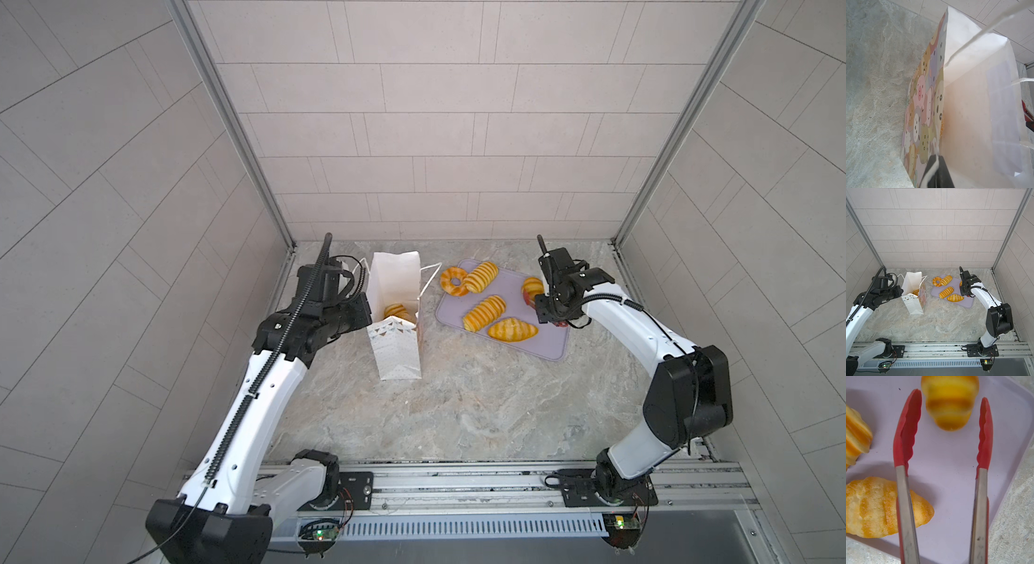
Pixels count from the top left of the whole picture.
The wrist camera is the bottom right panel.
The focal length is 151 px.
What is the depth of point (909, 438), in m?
0.120
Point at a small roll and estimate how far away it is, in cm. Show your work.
Position in the image: (950, 387)
Endpoints: (921, 387), (979, 387)
Apparent span = 979 - 921 = 58 px
Real span: about 6.6 cm
Depth = focal length * real span / apparent span = 151 * 6.6 / 58 = 17.2 cm
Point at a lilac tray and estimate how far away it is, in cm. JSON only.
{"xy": [947, 483], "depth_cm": 21.4}
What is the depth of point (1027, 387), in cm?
21.9
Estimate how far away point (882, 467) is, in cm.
20.3
